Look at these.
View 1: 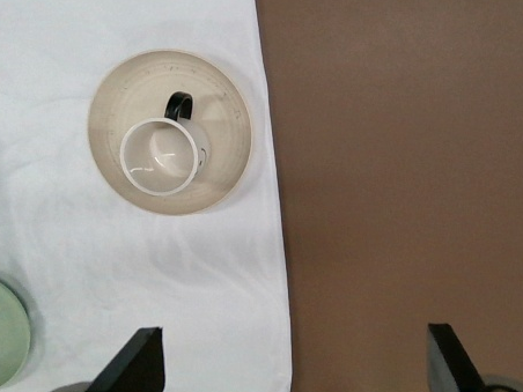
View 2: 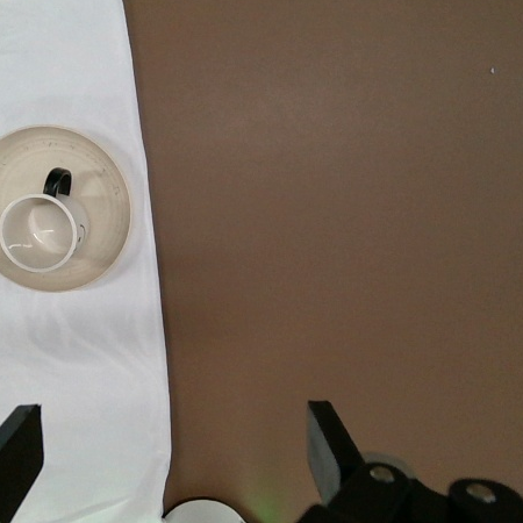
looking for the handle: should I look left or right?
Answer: left
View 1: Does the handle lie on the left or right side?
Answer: left
